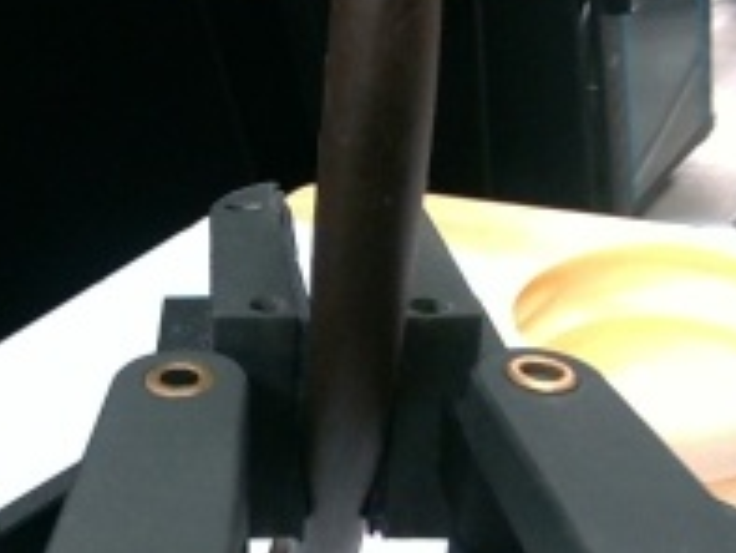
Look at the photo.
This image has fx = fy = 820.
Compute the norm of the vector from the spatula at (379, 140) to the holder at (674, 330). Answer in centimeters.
24.6 centimeters
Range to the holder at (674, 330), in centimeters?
29.1 centimeters
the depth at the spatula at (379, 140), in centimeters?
6.9 centimeters
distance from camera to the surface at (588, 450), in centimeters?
6.9 centimeters
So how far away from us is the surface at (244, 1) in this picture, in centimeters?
144.0 centimeters
